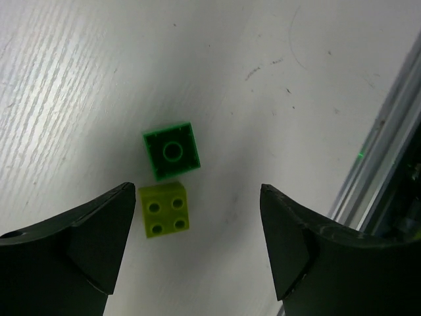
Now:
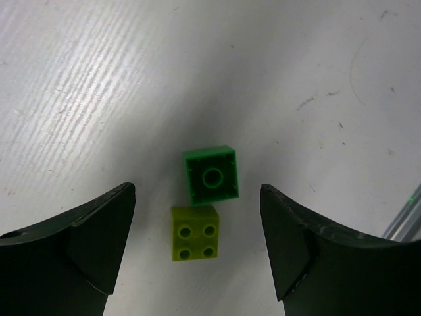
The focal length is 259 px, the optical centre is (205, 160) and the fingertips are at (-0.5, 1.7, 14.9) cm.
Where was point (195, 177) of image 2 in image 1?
[156, 153]
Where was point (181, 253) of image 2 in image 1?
[154, 229]
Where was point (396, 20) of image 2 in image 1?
out of view
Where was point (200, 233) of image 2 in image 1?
[169, 206]
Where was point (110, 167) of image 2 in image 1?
[71, 156]
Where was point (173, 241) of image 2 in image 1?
[144, 218]
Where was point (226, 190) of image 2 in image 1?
[188, 162]
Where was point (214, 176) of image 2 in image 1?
[174, 149]
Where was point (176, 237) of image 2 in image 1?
[147, 214]
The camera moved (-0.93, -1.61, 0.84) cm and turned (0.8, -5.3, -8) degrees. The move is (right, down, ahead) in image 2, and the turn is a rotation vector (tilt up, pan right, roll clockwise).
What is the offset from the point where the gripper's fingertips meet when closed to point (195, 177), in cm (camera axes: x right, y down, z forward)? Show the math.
Match in image 1: (156, 153)
Lens distortion: small
With the camera's turn undone = (156, 153) rotated by (-0.8, 5.3, 8) degrees = (182, 152)
Parallax in y = 152 - 177 = -25 px
Pixels from centre = 152 - 160 = -8 px
Depth = (focal length * move down - pixels from centre * move ahead) / parallax = (259 * (-1.61) - (-8) * 0.84) / (-25) = (-416.99 - (-6.72)) / (-25) = -410.27 / (-25) = 16.4 cm
Right of the camera = (x - centre x) * depth / focal length = (195 - 205) * 16.4 / 259 = -0.6 cm
Down from the camera = (y - centre y) * depth / focal length = (177 - 160) * 16.4 / 259 = 1.1 cm
From the fingertips = (right, down, depth) - fingertips = (-0.6, 1.1, 16.4) - (-0.5, 1.7, 14.9) = (-0.1, -0.6, 1.5) cm
Would closing now pinch that exact spot? maybe
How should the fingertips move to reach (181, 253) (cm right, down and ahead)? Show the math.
Match in image 1: (154, 229)
Lens distortion: small
With the camera's turn undone = (154, 229) rotated by (-0.8, 5.3, 8) degrees = (169, 226)
Parallax in y = 226 - 253 = -27 px
Pixels from centre = 226 - 160 = 66 px
Depth = (focal length * move down - pixels from centre * move ahead) / parallax = (259 * (-1.61) - 66 * 0.84) / (-27) = (-416.99 - 55.44) / (-27) = -472.43 / (-27) = 17.5 cm
Right of the camera = (x - centre x) * depth / focal length = (181 - 205) * 17.5 / 259 = -1.6 cm
Down from the camera = (y - centre y) * depth / focal length = (253 - 160) * 17.5 / 259 = 6.3 cm
From the fingertips = (right, down, depth) - fingertips = (-1.6, 6.3, 17.5) - (-0.5, 1.7, 14.9) = (-1.1, 4.6, 2.6) cm
Would closing now pinch that exact spot? no
